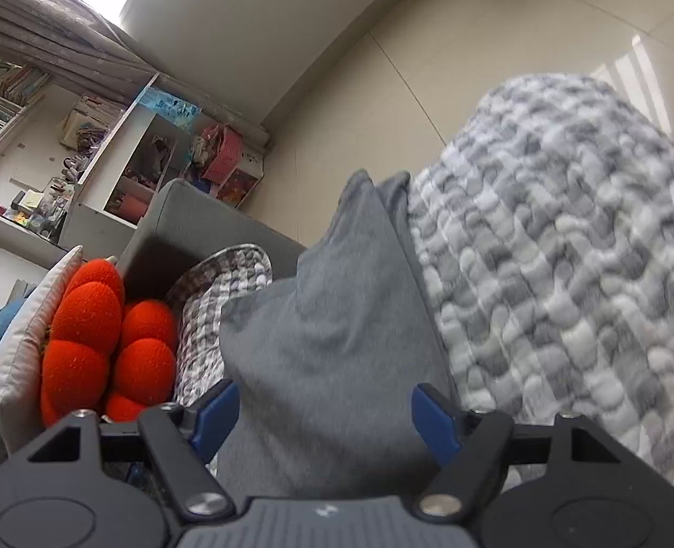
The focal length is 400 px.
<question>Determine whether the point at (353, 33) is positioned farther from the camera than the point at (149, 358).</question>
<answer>yep</answer>
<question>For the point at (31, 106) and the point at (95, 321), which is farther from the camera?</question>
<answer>It's the point at (31, 106).</answer>
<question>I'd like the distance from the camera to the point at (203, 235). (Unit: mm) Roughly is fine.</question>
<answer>Close to 754 mm.</answer>
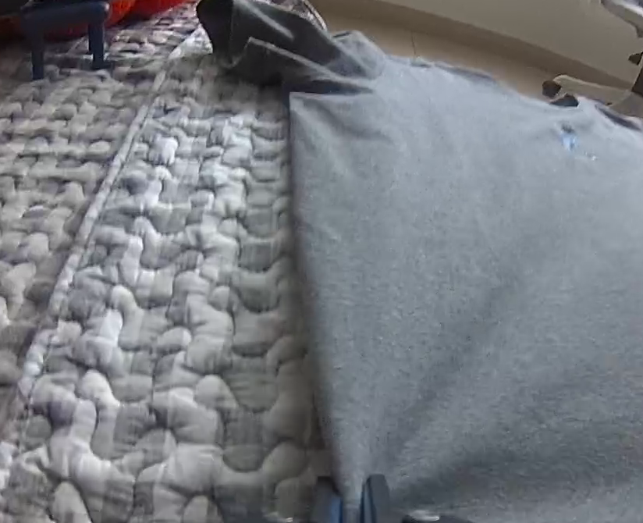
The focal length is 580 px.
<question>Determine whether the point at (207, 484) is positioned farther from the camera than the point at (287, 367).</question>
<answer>nope</answer>
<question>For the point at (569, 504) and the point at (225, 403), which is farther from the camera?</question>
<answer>It's the point at (225, 403).</answer>
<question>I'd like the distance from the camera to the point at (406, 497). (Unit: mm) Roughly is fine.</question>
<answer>Close to 167 mm.</answer>
